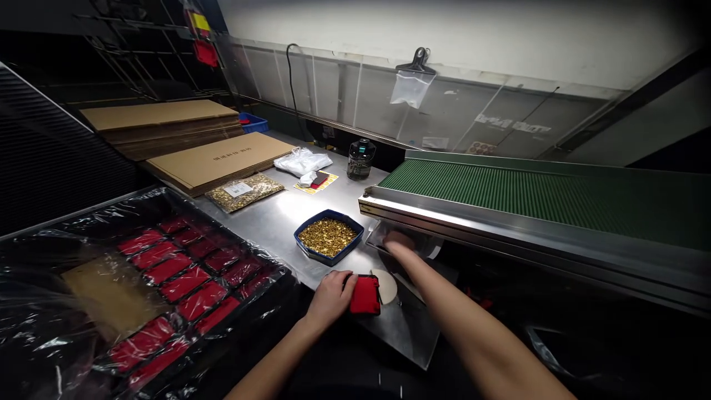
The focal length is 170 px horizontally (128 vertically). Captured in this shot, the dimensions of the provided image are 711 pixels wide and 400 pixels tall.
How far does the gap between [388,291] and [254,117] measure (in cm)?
142.1

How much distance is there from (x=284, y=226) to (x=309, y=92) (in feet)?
2.63

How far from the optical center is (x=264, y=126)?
3.561ft

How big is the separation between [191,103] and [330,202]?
1.00 meters

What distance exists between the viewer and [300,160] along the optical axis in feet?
2.62

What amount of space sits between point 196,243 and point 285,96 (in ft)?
3.02

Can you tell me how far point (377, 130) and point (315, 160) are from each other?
32.8 centimetres

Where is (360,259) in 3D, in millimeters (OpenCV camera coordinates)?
(25, 237, 514)

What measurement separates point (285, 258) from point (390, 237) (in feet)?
0.99

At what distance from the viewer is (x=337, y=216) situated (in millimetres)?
545

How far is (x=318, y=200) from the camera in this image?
26.50 inches

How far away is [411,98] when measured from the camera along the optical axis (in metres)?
0.56

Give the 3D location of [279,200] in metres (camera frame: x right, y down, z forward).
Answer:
(-0.281, 0.003, 0.662)

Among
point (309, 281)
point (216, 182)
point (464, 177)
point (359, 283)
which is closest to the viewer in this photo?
point (359, 283)

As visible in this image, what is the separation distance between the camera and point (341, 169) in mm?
841

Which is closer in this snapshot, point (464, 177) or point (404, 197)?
point (404, 197)

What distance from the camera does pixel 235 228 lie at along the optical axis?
553mm

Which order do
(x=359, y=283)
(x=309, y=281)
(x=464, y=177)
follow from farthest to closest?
1. (x=464, y=177)
2. (x=309, y=281)
3. (x=359, y=283)

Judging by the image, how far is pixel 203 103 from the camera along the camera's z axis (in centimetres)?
88.7

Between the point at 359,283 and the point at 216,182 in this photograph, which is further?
the point at 216,182

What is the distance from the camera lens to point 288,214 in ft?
1.98

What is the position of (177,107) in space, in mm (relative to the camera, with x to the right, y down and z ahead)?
(-839, -587, 822)

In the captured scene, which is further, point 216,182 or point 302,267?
point 216,182
